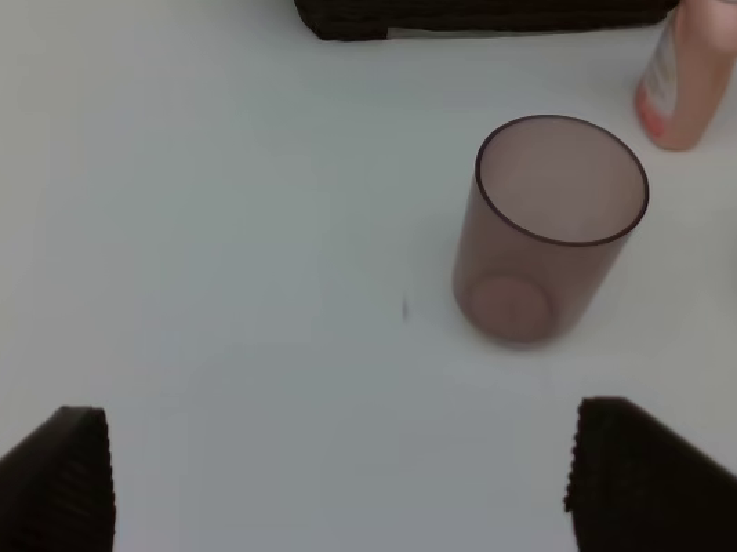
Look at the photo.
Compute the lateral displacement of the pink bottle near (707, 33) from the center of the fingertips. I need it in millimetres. The left-right offset of the pink bottle near (707, 33) with respect to the end effector is 191mm to the right.
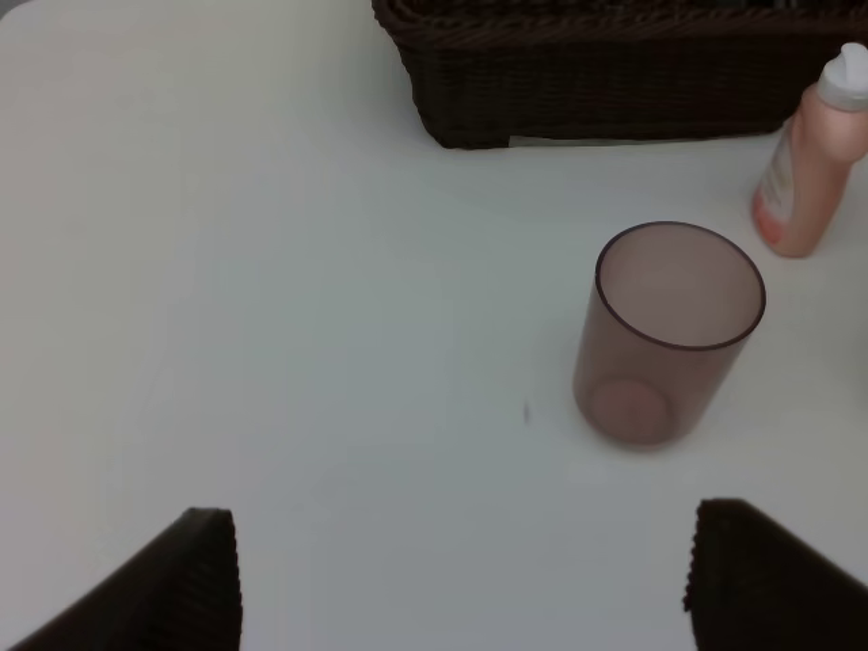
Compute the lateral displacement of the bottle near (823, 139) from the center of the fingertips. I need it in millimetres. The left-right offset of the bottle near (823, 139) with respect to the end effector is 191mm to the right.
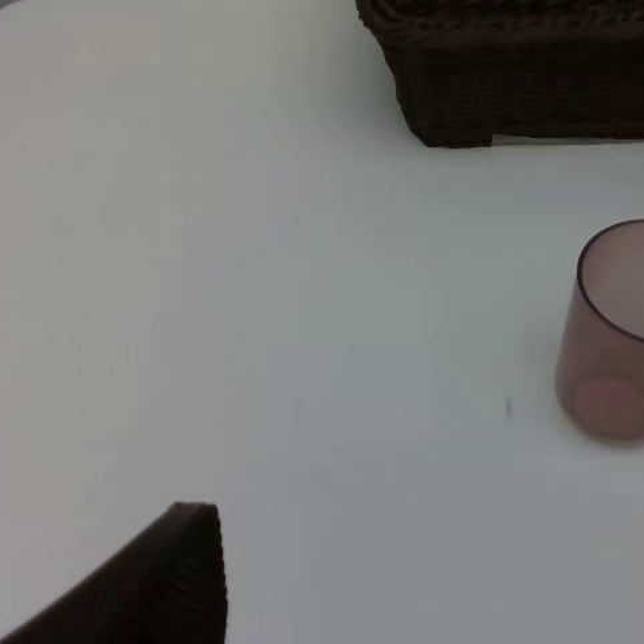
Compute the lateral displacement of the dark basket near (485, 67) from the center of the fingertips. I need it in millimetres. The left-right offset of the dark basket near (485, 67) with respect to the end effector is 33mm to the right.
